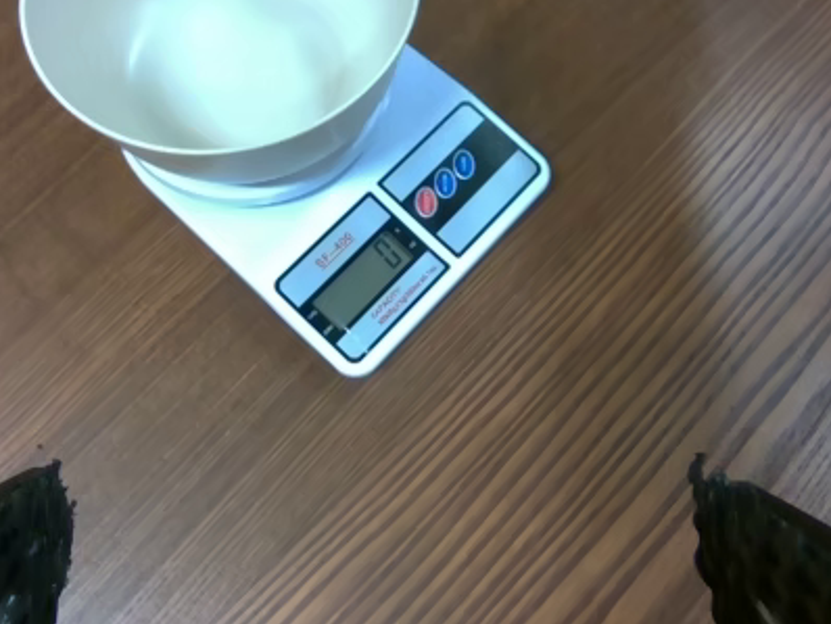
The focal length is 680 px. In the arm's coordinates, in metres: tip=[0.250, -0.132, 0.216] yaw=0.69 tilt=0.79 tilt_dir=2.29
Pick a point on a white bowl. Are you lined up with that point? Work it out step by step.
White bowl: at (218, 5)
Where the gripper would land if lowered vertically: (407, 506)
Offset right in the picture ≈ -0.098 m
Offset up in the picture ≈ 0.241 m
Picture right, in the arm's axes = (cos(yaw), sin(yaw)) = (cos(0.69), sin(0.69)) = (0.771, 0.637)
Picture up, in the arm's axes = (-sin(yaw), cos(yaw)) = (-0.637, 0.771)
Move = offset right × picture right + offset up × picture up = -0.098 × (0.771, 0.637) + 0.241 × (-0.637, 0.771) = (-0.229, 0.123) m
New position = tip + move = (0.250, -0.132) + (-0.229, 0.123) = (0.021, -0.009) m
Distance to move = √((-0.229)² + 0.123²) = 0.260 m
Lined up (within 0.02 m)? 0.260 ≥ 0.02, so no
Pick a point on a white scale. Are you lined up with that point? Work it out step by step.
White scale: at (351, 238)
Where the gripper would land if lowered vertically: (407, 506)
Offset right in the picture ≈ -0.028 m
Offset up in the picture ≈ 0.123 m
Picture right, in the arm's axes = (cos(yaw), sin(yaw)) = (cos(0.69), sin(0.69)) = (0.771, 0.637)
Picture up, in the arm's axes = (-sin(yaw), cos(yaw)) = (-0.637, 0.771)
Move = offset right × picture right + offset up × picture up = -0.028 × (0.771, 0.637) + 0.123 × (-0.637, 0.771) = (-0.100, 0.077) m
New position = tip + move = (0.250, -0.132) + (-0.100, 0.077) = (0.150, -0.055) m
Distance to move = √((-0.100)² + 0.077²) = 0.126 m
Lined up (within 0.02 m)? 0.126 ≥ 0.02, so no
